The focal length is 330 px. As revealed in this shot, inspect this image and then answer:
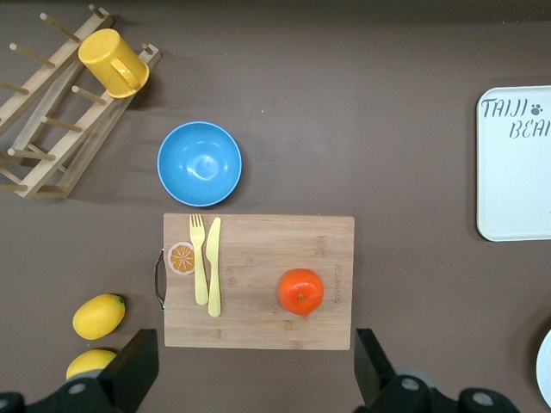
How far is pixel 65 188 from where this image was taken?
56.8 cm

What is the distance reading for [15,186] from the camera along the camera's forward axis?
47.7 centimetres

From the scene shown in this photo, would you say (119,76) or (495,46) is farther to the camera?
(495,46)

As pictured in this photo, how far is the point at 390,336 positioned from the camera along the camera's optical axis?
599 millimetres

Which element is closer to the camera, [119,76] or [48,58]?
[119,76]

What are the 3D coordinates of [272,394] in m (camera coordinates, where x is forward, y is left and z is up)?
(0.605, 0.010, -0.336)

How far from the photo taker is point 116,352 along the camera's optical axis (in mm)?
603

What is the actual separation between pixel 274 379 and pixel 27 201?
0.544 m

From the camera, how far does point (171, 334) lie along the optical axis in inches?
23.09

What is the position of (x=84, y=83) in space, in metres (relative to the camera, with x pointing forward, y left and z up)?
(0.572, 0.335, 0.220)

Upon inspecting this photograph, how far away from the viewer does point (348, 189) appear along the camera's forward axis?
583mm

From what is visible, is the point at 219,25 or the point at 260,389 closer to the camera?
the point at 219,25

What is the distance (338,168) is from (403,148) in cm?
11.8

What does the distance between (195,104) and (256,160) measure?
0.143 metres

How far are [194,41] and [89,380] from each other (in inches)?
22.87

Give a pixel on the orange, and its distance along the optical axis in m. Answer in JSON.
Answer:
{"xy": [301, 292], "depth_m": 0.523}

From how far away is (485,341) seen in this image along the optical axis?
0.599 meters

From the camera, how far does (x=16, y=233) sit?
589 millimetres
